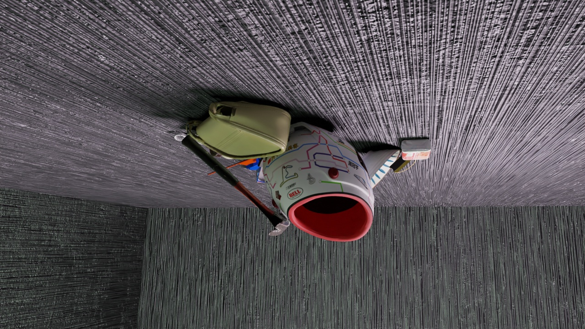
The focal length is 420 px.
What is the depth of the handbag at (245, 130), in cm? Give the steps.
Edge pixels: (191, 125), (287, 140)
Physical span across the view: about 21.7 cm
Span in pixels = sqrt((287 - 191)^2 + (140 - 125)^2) = 97 px
Depth = focal length * physical span / span in pixels = 420 * 21.7 / 97 = 94.0 cm
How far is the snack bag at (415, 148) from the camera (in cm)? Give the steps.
Edge pixels: (400, 149), (431, 149)
Physical span across the view: about 8.5 cm
Span in pixels = 431 - 400 = 31 px
Depth = focal length * physical span / span in pixels = 420 * 8.5 / 31 = 115.2 cm
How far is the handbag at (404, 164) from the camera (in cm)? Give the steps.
Edge pixels: (389, 167), (415, 161)
Physical span across the view: about 8.3 cm
Span in pixels = sqrt((415 - 389)^2 + (167 - 161)^2) = 27 px
Depth = focal length * physical span / span in pixels = 420 * 8.3 / 27 = 129.1 cm
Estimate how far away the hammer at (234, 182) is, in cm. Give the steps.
Edge pixels: (181, 142), (284, 231)
Physical span across the view: about 32.3 cm
Span in pixels = sqrt((284 - 181)^2 + (231 - 142)^2) = 136 px
Depth = focal length * physical span / span in pixels = 420 * 32.3 / 136 = 99.7 cm
